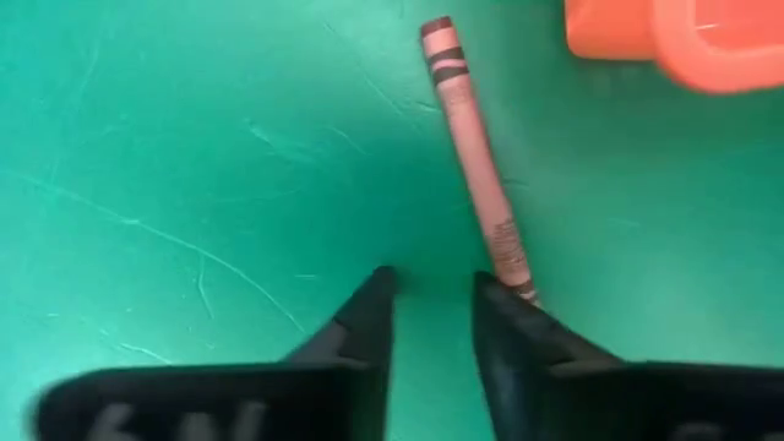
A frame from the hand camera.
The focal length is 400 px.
Q1. Distance and direction, both horizontal and vertical, from the gripper's aim to the reddish-brown crayon? Report lengths in cm. Round it. Number only. Count right and up as positive.
A1. (1, 4)

